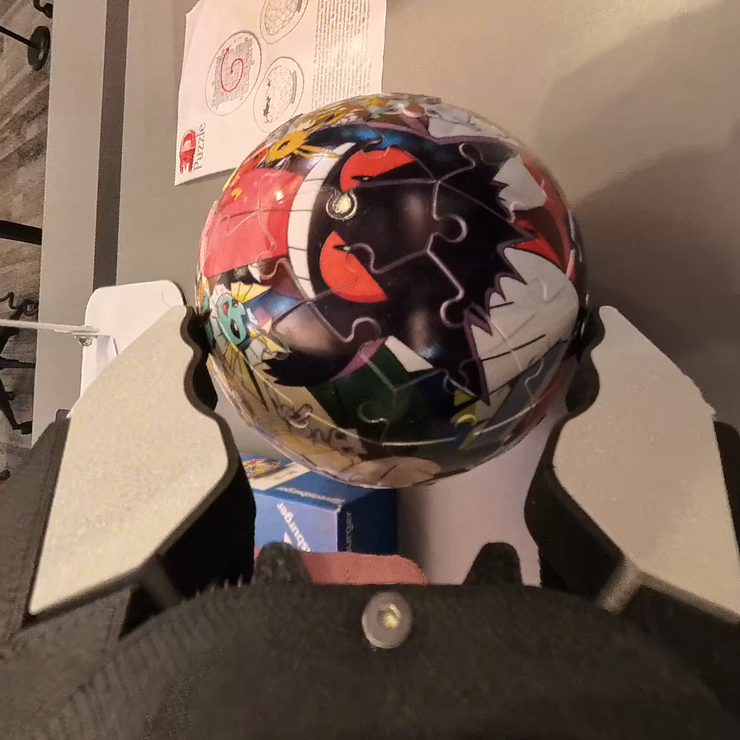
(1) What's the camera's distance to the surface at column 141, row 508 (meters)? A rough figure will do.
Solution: Depth: 0.07 m.
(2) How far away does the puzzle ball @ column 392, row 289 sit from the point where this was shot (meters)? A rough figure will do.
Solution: About 0.09 m.
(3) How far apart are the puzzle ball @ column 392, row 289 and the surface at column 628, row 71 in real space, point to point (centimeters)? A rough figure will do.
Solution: My estimate is 17 cm.
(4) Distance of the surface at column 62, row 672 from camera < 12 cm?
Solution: yep
